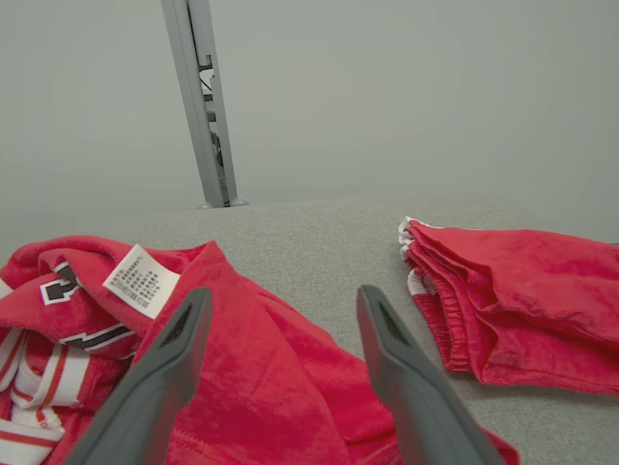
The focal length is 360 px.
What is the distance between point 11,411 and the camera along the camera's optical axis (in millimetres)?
163

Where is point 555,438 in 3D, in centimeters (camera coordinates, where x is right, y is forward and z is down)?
(13.2, 19.1, 11.0)

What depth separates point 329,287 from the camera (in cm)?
29.5

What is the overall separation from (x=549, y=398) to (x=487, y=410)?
40 mm

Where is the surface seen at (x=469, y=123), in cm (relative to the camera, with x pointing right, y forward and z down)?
(30.1, 72.6, -20.4)

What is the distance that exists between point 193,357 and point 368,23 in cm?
67.0

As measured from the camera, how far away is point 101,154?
667mm

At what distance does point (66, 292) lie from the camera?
0.170 m

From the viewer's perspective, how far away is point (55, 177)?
676mm

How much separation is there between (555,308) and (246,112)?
592 millimetres

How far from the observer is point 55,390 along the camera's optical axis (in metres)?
0.163

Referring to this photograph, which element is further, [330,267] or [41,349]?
[330,267]

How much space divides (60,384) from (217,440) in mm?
86

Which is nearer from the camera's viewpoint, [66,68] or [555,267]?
[555,267]

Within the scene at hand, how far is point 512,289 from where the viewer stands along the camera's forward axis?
205 millimetres

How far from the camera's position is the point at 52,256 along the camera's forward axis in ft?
0.581

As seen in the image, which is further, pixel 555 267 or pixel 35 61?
pixel 35 61
